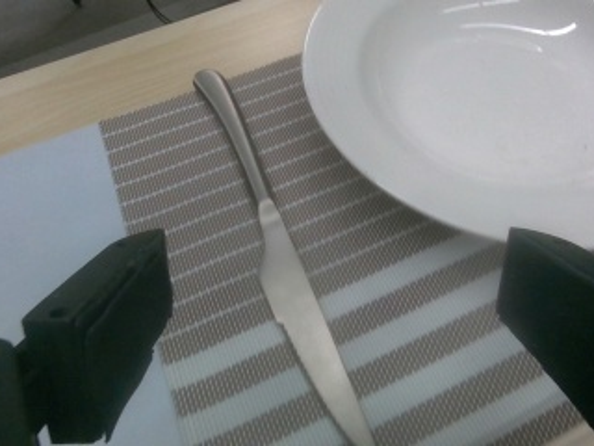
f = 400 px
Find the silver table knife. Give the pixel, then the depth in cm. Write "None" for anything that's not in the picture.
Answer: column 292, row 287, 18.5 centimeters
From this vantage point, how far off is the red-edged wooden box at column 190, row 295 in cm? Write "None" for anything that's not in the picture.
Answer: None
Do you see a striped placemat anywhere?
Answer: Yes
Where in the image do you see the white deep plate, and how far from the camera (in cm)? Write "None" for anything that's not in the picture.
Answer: column 505, row 103, 22.2 centimeters
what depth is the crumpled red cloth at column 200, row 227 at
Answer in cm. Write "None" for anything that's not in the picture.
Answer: None
